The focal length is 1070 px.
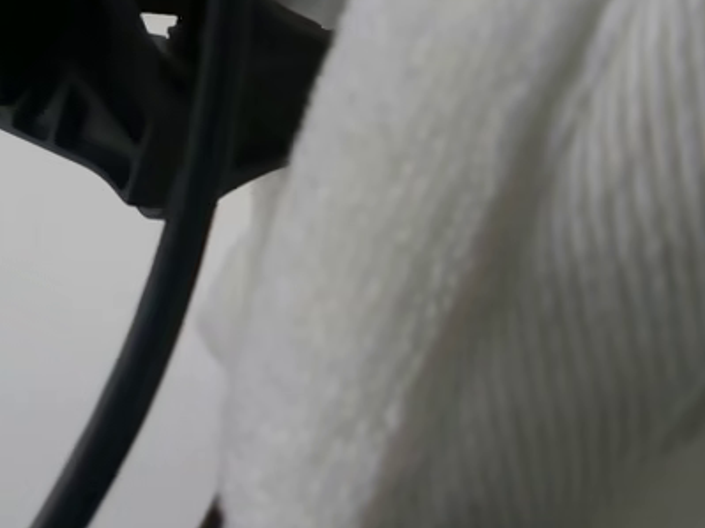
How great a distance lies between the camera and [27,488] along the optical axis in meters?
0.375

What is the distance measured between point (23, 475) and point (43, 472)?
0.037ft

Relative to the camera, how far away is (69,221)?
13.79 inches

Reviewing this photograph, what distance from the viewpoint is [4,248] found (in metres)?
0.372

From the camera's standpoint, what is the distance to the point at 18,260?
36.8 centimetres

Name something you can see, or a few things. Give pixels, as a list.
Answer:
- towel [523,233]

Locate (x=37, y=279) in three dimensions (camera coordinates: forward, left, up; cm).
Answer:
(36.2, 10.7, -0.5)

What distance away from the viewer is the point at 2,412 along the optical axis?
38.0 centimetres

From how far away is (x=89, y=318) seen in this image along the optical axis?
34.8 centimetres

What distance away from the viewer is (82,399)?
1.159ft

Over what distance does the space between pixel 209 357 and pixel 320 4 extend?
0.110 metres

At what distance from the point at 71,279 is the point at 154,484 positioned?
7.2 cm

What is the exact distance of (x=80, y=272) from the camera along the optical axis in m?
0.349

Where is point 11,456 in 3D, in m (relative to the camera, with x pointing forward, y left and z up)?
(0.379, 0.120, -0.068)
